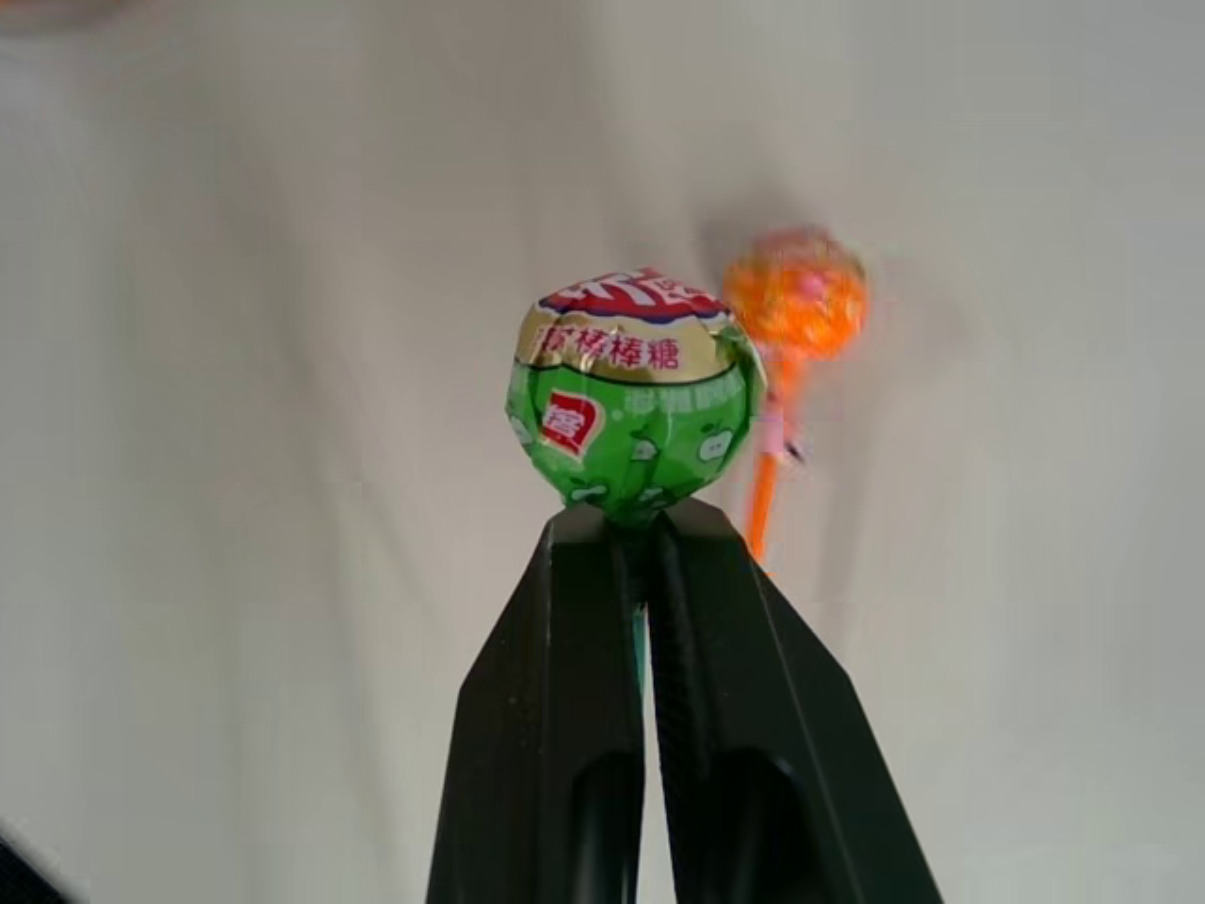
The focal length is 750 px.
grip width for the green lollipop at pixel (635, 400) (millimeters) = 29
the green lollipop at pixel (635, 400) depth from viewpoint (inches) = 3
